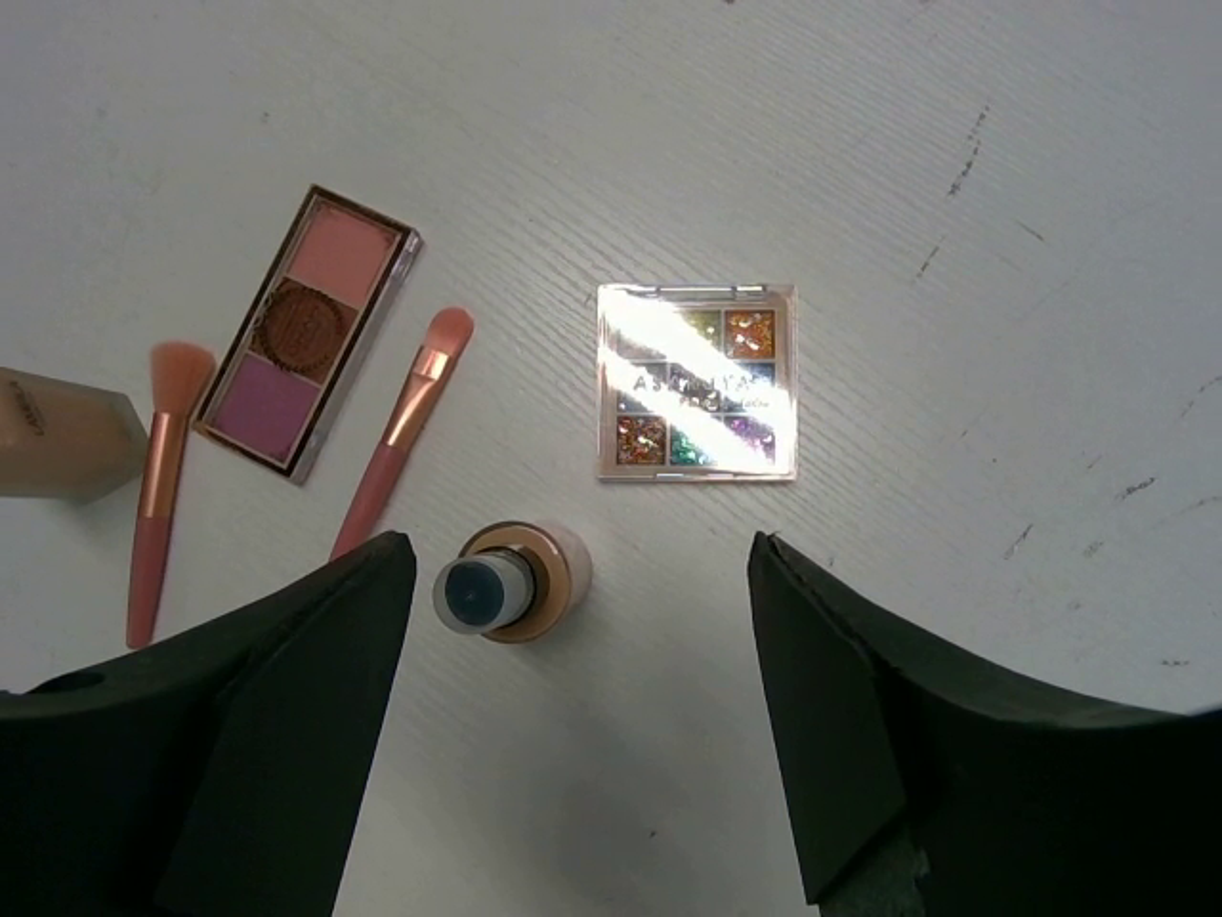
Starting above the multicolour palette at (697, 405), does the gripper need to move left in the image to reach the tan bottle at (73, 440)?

Yes

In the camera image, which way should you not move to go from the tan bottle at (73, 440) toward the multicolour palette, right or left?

Left

